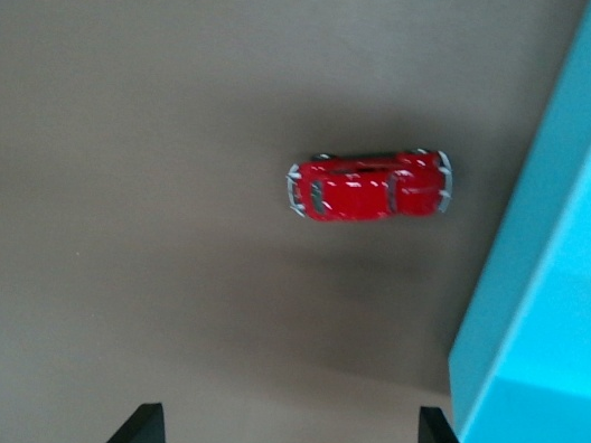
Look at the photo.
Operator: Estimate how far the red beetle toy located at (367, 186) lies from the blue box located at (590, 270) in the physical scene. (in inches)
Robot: 7.7 inches
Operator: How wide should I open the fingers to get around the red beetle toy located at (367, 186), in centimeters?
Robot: 4.9 centimeters
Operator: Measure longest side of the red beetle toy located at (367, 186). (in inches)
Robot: 4.7 inches
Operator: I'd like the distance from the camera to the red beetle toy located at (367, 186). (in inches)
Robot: 11.9 inches
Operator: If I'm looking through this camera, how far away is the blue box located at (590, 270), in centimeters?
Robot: 34.2 centimeters
